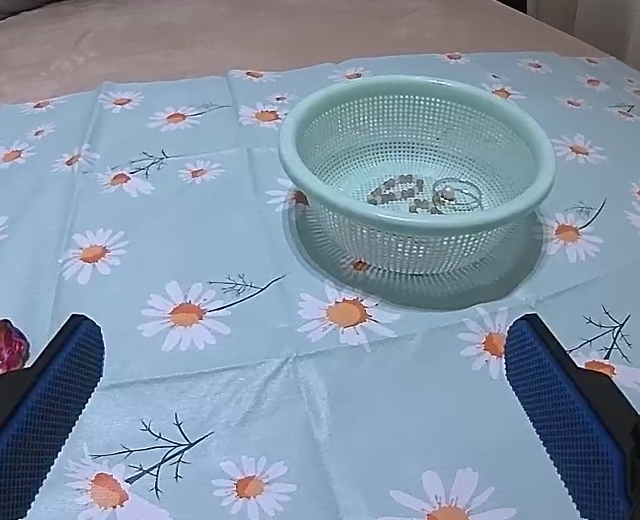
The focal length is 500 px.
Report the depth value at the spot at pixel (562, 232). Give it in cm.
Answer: about 38.1 cm
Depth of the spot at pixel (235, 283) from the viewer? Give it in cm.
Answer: about 34.4 cm
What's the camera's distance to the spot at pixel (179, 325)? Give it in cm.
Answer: about 31.2 cm
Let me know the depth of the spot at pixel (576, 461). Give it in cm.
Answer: about 8.0 cm
